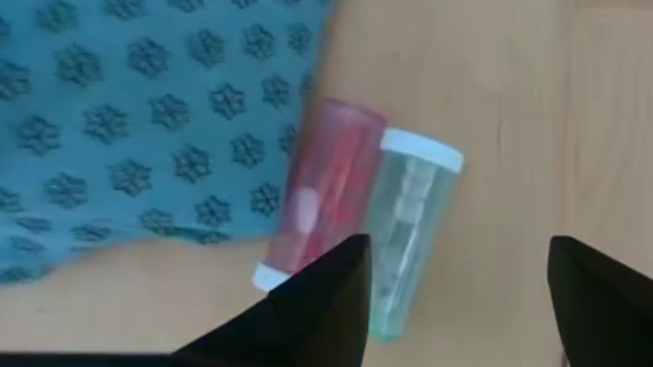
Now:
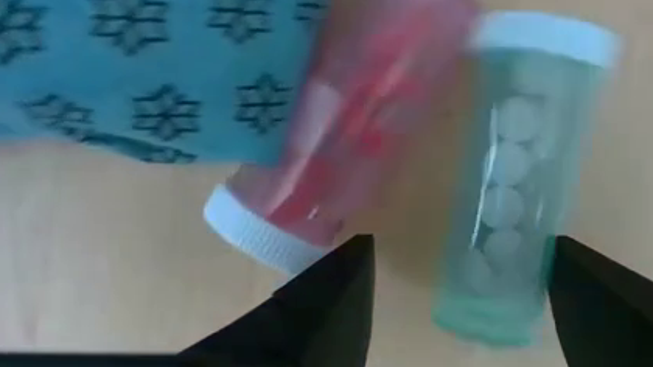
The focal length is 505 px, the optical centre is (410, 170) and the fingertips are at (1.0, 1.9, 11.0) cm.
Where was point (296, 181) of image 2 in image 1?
[303, 250]
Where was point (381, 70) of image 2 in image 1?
[337, 173]
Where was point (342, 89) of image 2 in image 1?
[319, 189]
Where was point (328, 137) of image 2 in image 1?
[317, 220]
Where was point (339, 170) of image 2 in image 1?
[328, 238]
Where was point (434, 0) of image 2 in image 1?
[359, 126]
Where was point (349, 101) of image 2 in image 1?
[323, 196]
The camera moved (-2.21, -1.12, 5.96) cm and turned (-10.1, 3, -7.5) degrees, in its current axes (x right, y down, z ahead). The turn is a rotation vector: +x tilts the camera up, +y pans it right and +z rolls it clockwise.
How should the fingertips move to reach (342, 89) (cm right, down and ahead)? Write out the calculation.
In image 1: (319, 189)
Lens distortion: small
Corrected for the turn = (319, 189) rotated by (10.1, -3, 7.5) degrees = (294, 85)
Disparity in x = 294 - 342 = -48 px
Pixels from centre = 294 - 410 = -116 px
Depth = (focal length * move right - pixels from centre * move ahead) / disparity = (505 * (-2.21) - (-116) * 5.96) / (-48) = (-1116.05 - (-691.36)) / (-48) = -424.69 / (-48) = 8.8 cm
Right of the camera = (x - centre x) * depth / focal length = (342 - 410) * 8.8 / 505 = -1.2 cm
Down from the camera = (y - centre y) * depth / focal length = (89 - 170) * 8.8 / 505 = -1.4 cm
From the fingertips = (right, down, depth) - fingertips = (-1.2, -1.4, 8.8) - (1.0, 1.9, 11.0) = (-2.2, -3.3, -2.2) cm
Between the fingers? no
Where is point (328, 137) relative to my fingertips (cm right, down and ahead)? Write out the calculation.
In image 1: (317, 220)
Lens distortion: small
Corrected for the turn = (317, 220) rotated by (10.1, -3, 7.5) degrees = (289, 117)
Disparity in x = 289 - 328 = -39 px
Pixels from centre = 289 - 410 = -121 px
Depth = (focal length * move right - pixels from centre * move ahead) / disparity = (505 * (-2.21) - (-121) * 5.96) / (-39) = (-1116.05 - (-721.16)) / (-39) = -394.89 / (-39) = 10.1 cm
Right of the camera = (x - centre x) * depth / focal length = (328 - 410) * 10.1 / 505 = -1.6 cm
Down from the camera = (y - centre y) * depth / focal length = (137 - 170) * 10.1 / 505 = -0.7 cm
From the fingertips = (right, down, depth) - fingertips = (-1.6, -0.7, 10.1) - (1.0, 1.9, 11.0) = (-2.6, -2.6, -0.9) cm
Between the fingers? no
